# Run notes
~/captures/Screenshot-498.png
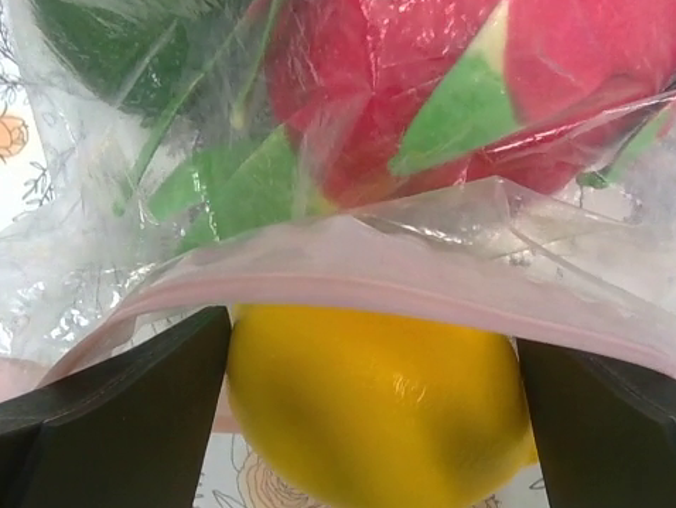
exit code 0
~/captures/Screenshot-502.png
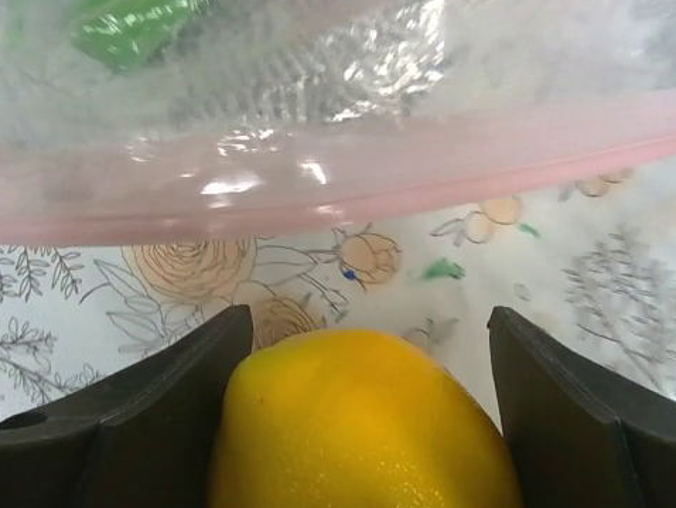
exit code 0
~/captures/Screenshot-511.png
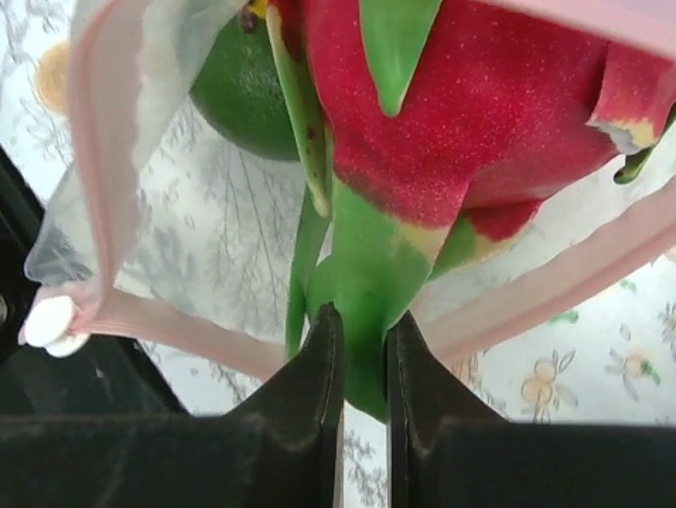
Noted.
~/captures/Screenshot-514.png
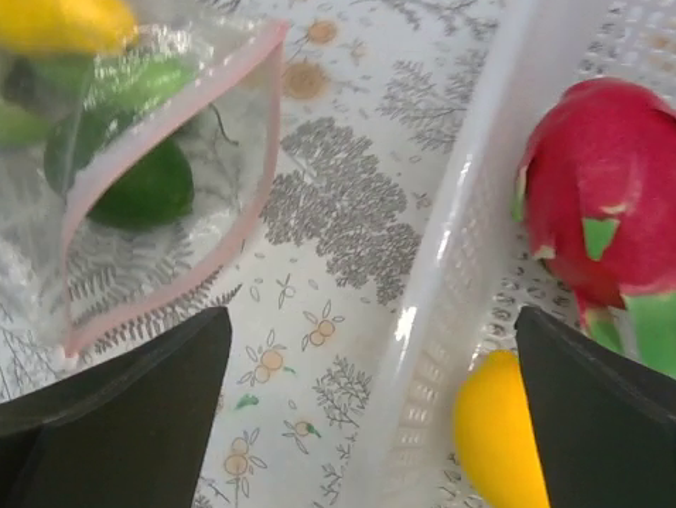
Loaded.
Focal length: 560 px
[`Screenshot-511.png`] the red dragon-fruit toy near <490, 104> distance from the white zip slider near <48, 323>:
12.7 cm
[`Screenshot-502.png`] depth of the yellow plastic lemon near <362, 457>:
9.4 cm
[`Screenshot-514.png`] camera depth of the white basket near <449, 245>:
23.6 cm
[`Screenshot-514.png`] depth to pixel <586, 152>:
24.3 cm
